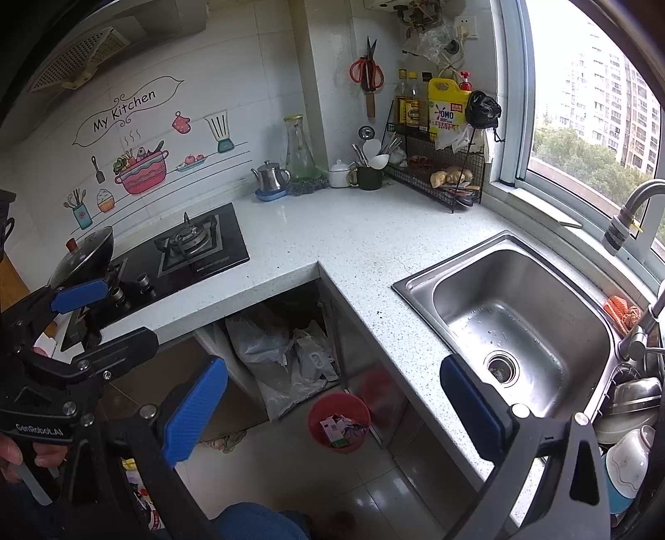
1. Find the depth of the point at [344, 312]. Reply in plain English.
By my estimate, the point at [344, 312] is 0.538 m from the camera.
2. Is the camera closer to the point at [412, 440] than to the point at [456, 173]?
yes
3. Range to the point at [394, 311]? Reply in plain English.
The scene depth at the point at [394, 311] is 0.423 m.
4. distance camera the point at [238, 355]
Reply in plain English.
The distance from the camera to the point at [238, 355] is 0.789 m.
